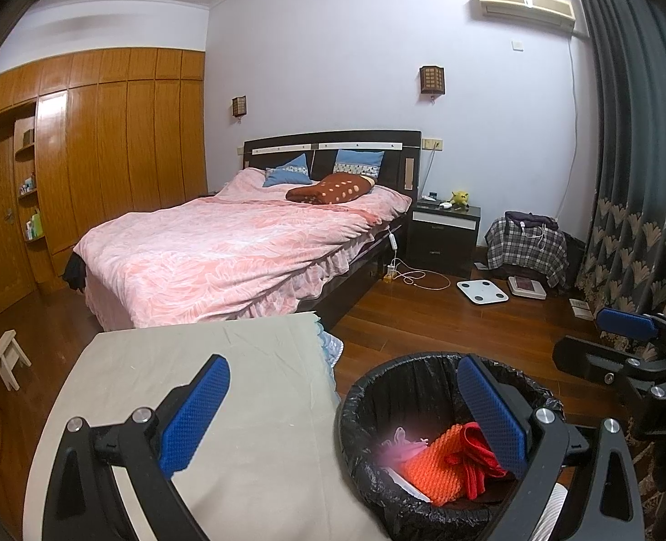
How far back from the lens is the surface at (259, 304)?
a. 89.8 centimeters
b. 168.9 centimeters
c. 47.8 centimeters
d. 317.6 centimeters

a.

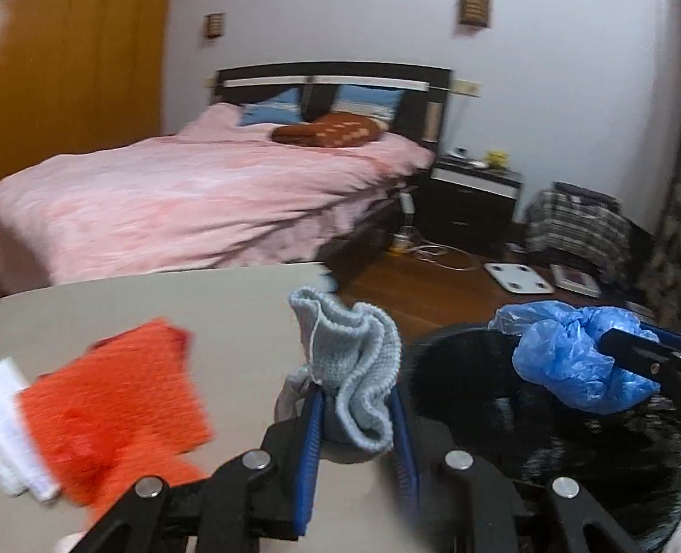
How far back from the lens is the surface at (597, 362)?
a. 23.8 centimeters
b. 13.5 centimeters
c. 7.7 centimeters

b.

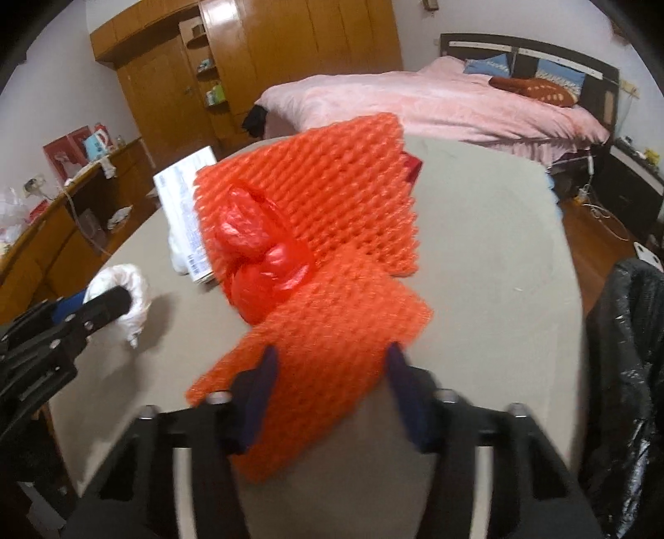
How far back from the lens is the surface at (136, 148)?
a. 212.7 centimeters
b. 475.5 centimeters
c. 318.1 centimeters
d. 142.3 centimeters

d.

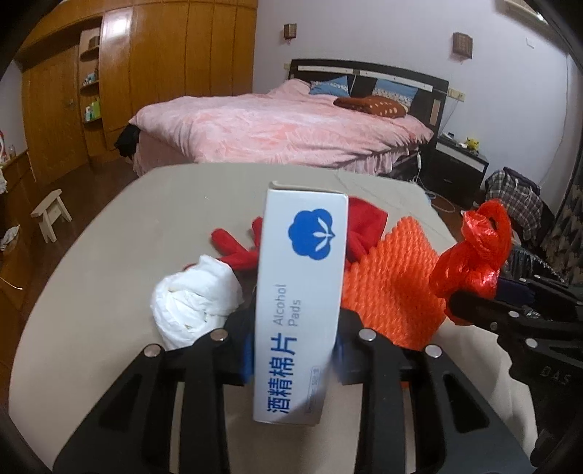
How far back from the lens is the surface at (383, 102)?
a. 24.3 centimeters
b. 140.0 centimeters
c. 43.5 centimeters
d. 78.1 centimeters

b.

